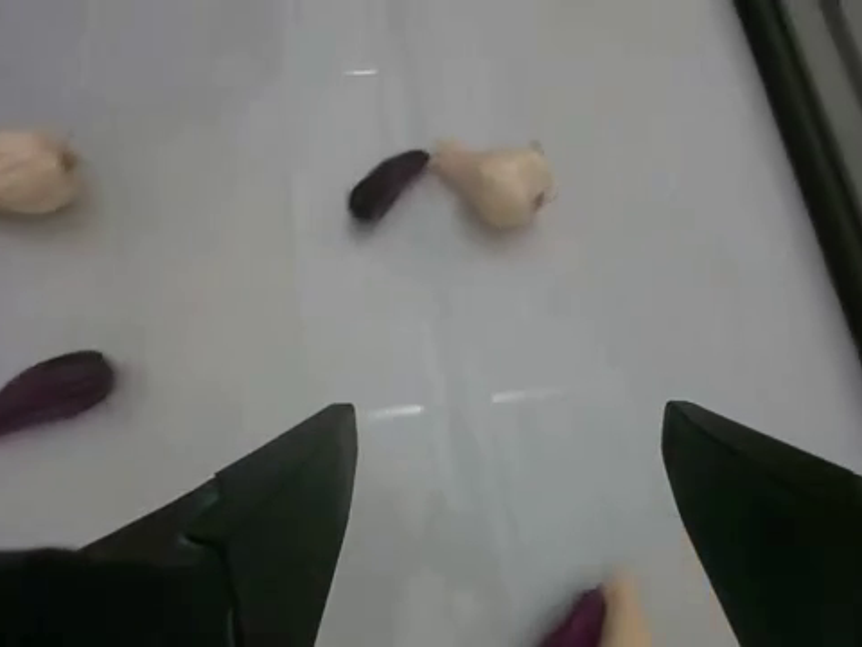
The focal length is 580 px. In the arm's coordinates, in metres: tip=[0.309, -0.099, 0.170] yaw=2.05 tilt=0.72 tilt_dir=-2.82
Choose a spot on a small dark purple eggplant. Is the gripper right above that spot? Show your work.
Small dark purple eggplant: at (65, 385)
Where the gripper would land: (424, 495)
Error right in the image: about -0.155 m
Error up in the image: about 0.040 m
Image right, in the arm's axes = (cos(yaw), sin(yaw)) = (cos(2.05), sin(2.05)) = (-0.461, 0.887)
Image up, in the arm's axes = (-sin(yaw), cos(yaw)) = (-0.887, -0.461)
Move = error right * image right + error up * image up = -0.155 * (-0.461, 0.887) + 0.040 * (-0.887, -0.461) = (0.036, -0.156) m
New position = tip + move = (0.309, -0.099) + (0.036, -0.156) = (0.345, -0.255) m
Distance to move = sqrt(0.036^2 + (-0.156)^2) = 0.160 m
Lined up (within 0.02 m)? 0.160 >= 0.02, so no
